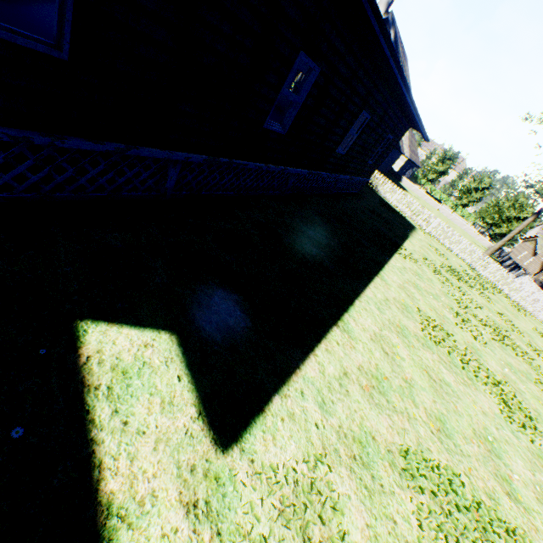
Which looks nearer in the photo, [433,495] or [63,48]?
[63,48]

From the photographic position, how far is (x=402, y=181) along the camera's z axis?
4584cm

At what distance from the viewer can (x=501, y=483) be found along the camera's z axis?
488 cm

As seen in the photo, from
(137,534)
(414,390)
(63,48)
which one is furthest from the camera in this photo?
(414,390)

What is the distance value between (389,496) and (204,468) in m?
2.56

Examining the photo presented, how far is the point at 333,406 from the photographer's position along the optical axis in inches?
162

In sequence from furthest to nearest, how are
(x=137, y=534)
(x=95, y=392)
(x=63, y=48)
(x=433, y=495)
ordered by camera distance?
1. (x=433, y=495)
2. (x=63, y=48)
3. (x=95, y=392)
4. (x=137, y=534)

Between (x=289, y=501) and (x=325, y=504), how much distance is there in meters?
0.48

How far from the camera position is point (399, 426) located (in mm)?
4555

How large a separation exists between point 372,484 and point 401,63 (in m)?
34.2

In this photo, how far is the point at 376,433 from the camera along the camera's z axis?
4.19 metres

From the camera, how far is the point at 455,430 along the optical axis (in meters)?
5.26

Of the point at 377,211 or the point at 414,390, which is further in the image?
the point at 377,211

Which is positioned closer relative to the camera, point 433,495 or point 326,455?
point 326,455

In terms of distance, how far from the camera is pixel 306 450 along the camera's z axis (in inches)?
134

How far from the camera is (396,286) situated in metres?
9.25

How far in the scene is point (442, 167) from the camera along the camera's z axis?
43.3m

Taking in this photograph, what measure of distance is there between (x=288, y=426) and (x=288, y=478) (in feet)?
1.83

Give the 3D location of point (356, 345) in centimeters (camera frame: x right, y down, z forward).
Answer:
(175, 152, 557)

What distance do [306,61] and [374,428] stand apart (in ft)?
23.5

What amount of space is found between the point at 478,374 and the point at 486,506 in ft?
13.9

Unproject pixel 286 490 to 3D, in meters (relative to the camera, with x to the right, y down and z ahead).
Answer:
(0.16, 2.39, 2.96)

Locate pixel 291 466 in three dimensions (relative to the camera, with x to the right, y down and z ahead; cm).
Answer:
(23, 227, 317)
